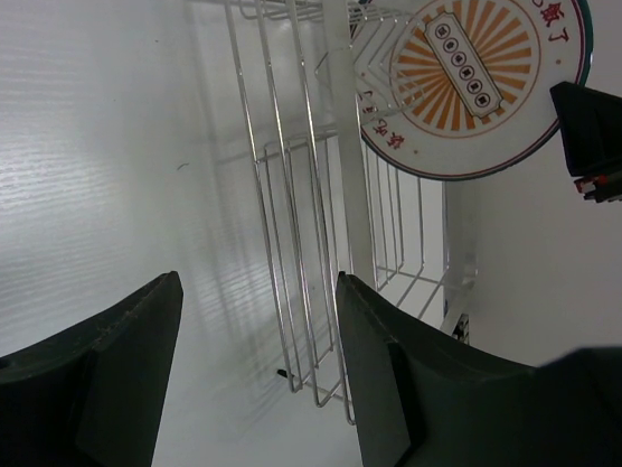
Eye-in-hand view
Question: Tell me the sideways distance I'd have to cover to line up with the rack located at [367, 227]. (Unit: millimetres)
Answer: right by 61

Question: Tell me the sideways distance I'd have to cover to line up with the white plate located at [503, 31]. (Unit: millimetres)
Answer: right by 207

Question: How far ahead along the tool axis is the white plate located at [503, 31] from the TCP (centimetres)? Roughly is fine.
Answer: 29

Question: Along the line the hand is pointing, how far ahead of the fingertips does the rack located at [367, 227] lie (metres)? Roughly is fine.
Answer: 0.08

